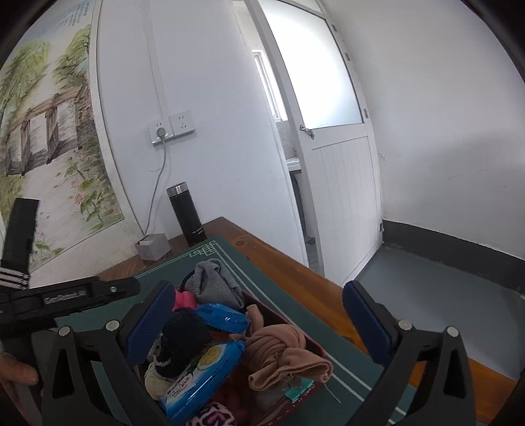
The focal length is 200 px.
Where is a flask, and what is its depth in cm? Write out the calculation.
Pixel: (187, 215)
Edges: (176, 218), (196, 210)
Span in pixels = √((196 - 176)² + (218 - 210)²) = 22 px
Physical span ≈ 6.8 cm
Depth = focal length · physical span / span in pixels = 200 · 6.8 / 22 = 61.8 cm
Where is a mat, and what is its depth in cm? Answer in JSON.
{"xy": [345, 370], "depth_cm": 16.4}
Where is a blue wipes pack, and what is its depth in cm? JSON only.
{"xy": [203, 374], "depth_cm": 11.9}
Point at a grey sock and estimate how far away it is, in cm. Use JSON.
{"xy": [215, 283], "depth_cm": 24.1}
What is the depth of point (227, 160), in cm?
76.6
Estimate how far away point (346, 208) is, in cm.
103.7
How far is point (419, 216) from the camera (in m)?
1.086
